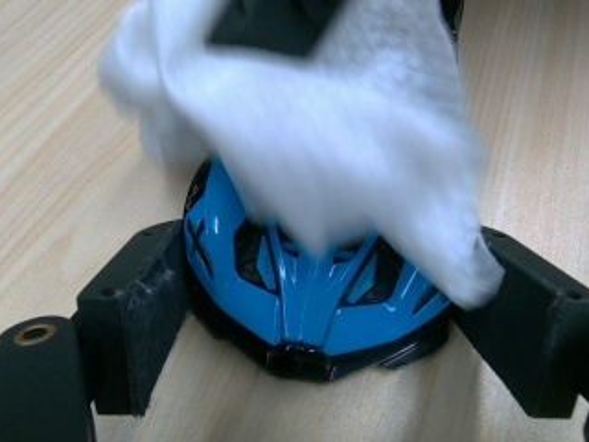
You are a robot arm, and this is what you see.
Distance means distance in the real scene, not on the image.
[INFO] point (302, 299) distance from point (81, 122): 4.5 inches
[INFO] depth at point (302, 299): 3.1 inches
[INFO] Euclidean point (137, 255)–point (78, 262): 2.1 inches
